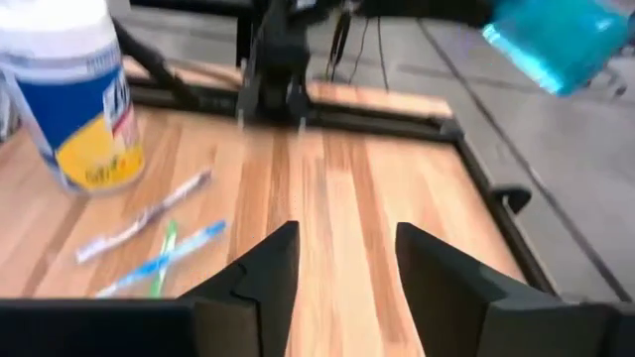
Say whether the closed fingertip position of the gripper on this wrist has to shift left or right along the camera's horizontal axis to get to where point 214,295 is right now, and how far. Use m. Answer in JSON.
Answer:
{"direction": "left", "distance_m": 0.030}

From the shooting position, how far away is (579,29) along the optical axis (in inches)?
4.42

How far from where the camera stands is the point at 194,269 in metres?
0.364

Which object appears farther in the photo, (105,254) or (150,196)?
(150,196)

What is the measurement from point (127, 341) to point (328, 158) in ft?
1.690

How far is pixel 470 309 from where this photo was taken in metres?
0.063

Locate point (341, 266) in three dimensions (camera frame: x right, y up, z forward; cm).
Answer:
(3.0, -10.8, 40.4)

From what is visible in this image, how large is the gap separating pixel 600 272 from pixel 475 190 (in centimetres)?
170.5

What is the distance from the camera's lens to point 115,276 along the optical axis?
34.2cm

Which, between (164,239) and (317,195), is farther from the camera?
(317,195)

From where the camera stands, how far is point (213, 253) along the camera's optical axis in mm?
382

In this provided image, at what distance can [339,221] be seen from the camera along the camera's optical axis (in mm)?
454

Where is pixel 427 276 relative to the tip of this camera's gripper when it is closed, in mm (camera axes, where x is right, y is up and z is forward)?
(17, -6, -28)

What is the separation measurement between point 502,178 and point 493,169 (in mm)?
95

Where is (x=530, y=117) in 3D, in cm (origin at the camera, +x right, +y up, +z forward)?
(188.1, 55.3, 282.4)

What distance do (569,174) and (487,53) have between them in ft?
6.989

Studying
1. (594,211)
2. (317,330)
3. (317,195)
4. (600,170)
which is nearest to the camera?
(317,330)

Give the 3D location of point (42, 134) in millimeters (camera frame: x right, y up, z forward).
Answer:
(-289, 48, 335)

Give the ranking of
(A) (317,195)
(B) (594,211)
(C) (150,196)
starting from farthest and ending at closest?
(B) (594,211) → (A) (317,195) → (C) (150,196)

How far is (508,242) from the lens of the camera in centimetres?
48.5

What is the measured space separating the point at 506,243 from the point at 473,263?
0.487 m

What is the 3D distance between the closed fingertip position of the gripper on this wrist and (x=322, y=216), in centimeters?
34.8

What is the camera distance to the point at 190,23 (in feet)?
9.426

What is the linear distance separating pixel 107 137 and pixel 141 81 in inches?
10.30

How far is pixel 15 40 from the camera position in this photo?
0.271m

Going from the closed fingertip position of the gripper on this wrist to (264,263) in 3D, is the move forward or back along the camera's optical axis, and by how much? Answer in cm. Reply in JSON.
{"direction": "back", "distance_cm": 3.6}
